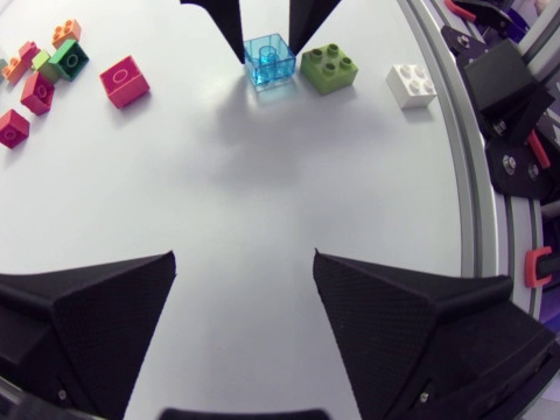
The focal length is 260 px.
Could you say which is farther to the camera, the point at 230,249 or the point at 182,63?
the point at 182,63

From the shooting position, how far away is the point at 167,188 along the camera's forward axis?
0.531 ft

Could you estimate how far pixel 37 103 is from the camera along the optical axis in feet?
0.500

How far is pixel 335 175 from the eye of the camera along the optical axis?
17.2cm

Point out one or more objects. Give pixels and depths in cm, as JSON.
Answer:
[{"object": "blue brick", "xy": [268, 58], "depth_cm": 16.7}]

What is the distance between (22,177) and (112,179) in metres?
0.113

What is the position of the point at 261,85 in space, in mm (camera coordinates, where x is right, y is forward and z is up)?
(-12, 183, 93)

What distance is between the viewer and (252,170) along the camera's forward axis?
16.9cm

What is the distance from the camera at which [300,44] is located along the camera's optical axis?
0.162m

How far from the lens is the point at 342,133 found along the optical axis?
7.06 inches

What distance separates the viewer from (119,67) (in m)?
0.160

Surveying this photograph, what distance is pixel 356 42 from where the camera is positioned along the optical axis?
7.97 inches

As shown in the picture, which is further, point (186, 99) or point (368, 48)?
point (368, 48)

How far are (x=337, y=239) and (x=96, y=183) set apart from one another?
6.82 inches

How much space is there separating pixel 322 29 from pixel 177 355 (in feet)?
0.940

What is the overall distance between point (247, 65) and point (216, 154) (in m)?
0.072

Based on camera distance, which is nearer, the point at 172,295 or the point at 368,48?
the point at 172,295

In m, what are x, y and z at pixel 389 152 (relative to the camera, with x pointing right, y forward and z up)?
(0.081, 0.179, 0.040)
